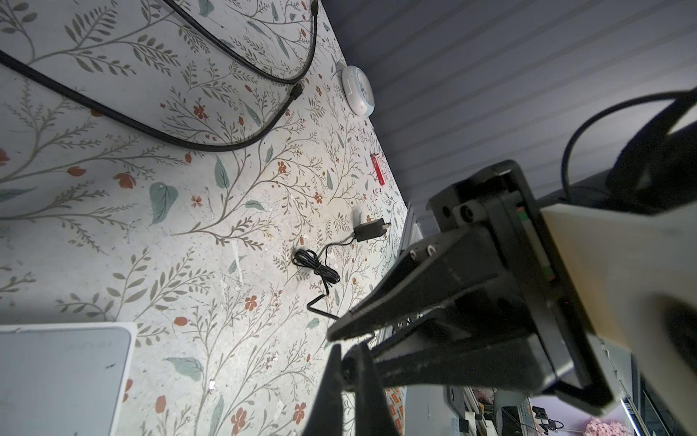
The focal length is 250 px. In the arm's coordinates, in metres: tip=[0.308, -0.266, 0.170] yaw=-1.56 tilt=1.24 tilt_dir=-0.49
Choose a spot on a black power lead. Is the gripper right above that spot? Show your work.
Black power lead: pixel (306, 259)
Where the gripper would land: (164, 365)
Error right in the image ≈ 0.126 m
Error up in the image ≈ 0.111 m
Image right, in the arm's axes = (cos(yaw), sin(yaw)) = (cos(-1.56), sin(-1.56)) = (0.011, -1.000)
Image up, in the arm's axes = (-sin(yaw), cos(yaw)) = (1.000, 0.011)
Move = error right × image right + error up × image up = 0.126 × (0.011, -1.000) + 0.111 × (1.000, 0.011) = (0.112, -0.125) m
New position = tip + move = (0.308, -0.266) + (0.112, -0.125) = (0.420, -0.391) m
Length of the move = √(0.112² + (-0.125)²) = 0.168 m
Lined up (within 0.02 m)? 0.168 ≥ 0.02, so no
